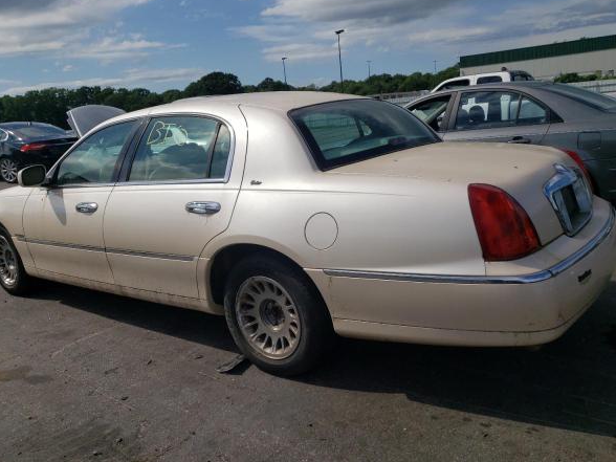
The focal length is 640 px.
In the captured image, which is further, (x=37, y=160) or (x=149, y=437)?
(x=37, y=160)

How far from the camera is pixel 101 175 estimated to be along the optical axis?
4.70 meters

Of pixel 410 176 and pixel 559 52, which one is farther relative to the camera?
pixel 559 52

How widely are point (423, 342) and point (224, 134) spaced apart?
1.78 m

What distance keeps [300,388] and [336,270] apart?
81cm

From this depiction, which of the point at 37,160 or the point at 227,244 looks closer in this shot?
the point at 227,244

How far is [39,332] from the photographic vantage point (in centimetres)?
494

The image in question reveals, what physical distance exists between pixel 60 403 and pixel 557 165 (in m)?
3.17

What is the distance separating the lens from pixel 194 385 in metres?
3.80

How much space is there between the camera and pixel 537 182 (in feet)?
10.7

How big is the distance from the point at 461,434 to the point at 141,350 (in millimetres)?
2355

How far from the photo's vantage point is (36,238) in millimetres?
5186

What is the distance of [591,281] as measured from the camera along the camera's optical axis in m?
3.23

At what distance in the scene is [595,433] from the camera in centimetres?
291

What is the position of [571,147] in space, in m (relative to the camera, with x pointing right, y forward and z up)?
(2.67, 6.51, 0.85)

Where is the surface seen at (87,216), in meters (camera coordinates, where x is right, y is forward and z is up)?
(-1.61, 4.63, 0.11)

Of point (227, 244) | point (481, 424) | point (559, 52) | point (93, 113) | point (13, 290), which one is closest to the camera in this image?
point (481, 424)

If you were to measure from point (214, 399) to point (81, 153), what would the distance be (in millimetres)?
2463

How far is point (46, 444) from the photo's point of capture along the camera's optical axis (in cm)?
325

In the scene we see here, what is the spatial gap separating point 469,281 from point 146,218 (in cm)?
220

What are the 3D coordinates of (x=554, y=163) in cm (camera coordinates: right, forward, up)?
(138, 358, 37)

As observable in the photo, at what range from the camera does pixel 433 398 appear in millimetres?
3385

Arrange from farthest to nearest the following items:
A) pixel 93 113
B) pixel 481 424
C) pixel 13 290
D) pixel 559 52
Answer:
pixel 559 52 > pixel 93 113 > pixel 13 290 > pixel 481 424
